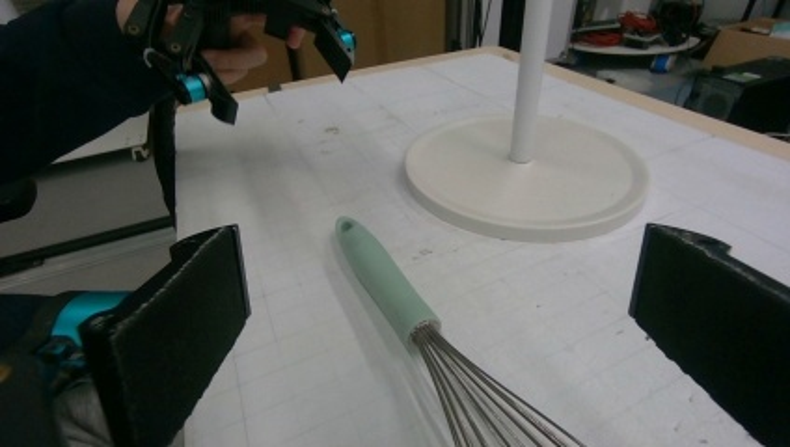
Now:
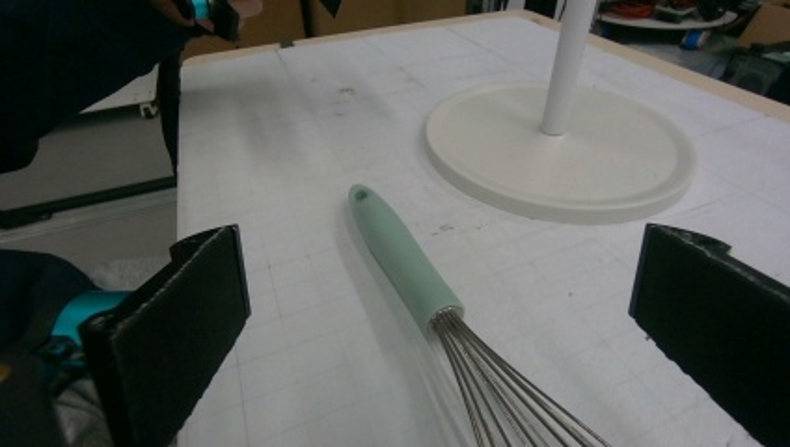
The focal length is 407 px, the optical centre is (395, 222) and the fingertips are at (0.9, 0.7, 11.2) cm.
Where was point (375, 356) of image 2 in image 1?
[363, 370]
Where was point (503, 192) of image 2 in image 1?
[476, 217]
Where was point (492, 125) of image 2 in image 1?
[466, 156]
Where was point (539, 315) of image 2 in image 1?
[510, 326]
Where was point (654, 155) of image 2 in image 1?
[611, 176]
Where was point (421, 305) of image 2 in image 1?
[402, 321]
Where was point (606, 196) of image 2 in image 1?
[568, 216]
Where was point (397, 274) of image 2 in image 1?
[381, 295]
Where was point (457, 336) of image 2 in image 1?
[434, 347]
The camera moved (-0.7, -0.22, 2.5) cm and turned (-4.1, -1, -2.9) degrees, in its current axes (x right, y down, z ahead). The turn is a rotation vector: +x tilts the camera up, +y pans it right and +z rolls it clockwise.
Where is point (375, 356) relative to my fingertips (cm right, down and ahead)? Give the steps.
In image 1: (363, 370)
Lens distortion: small
Without the rotation = (363, 370) rotated by (4.1, 1, 2.9) degrees = (364, 336)
Disparity in y = 336 - 356 = -20 px
Pixels from centre = 336 - 222 = 114 px
Depth = (focal length · move down - pixels from centre · move ahead) / disparity = (407 · (-0.22) - 114 · 2.5) / (-20) = (-89.54 - 285) / (-20) = -374.54 / (-20) = 18.7 cm
Right of the camera = (x - centre x) · depth / focal length = (375 - 395) · 18.7 / 407 = -0.9 cm
Down from the camera = (y - centre y) · depth / focal length = (356 - 222) · 18.7 / 407 = 6.2 cm
Offset = (right, down, depth) - fingertips = (-0.9, 6.2, 18.7) - (0.9, 0.7, 11.2) = (-1.8, 5.5, 7.5) cm
Would closing now pinch that exact spot? no
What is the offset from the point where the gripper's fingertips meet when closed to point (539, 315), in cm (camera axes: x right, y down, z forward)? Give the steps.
In image 1: (510, 326)
Lens distortion: small
Without the rotation = (510, 326) rotated by (4.1, 1, 2.9) degrees = (511, 302)
Disparity in x = 511 - 539 = -28 px
Pixels from centre = 511 - 395 = 116 px
Depth = (focal length · move right - pixels from centre · move ahead) / disparity = (407 · (-0.7) - 116 · 2.5) / (-28) = (-284.9 - 290) / (-28) = -574.9 / (-28) = 20.5 cm
Right of the camera = (x - centre x) · depth / focal length = (539 - 395) · 20.5 / 407 = 7.3 cm
Down from the camera = (y - centre y) · depth / focal length = (315 - 222) · 20.5 / 407 = 4.7 cm
Offset = (right, down, depth) - fingertips = (7.3, 4.7, 20.5) - (0.9, 0.7, 11.2) = (6.4, 4.0, 9.3) cm
Would closing now pinch that exact spot? no
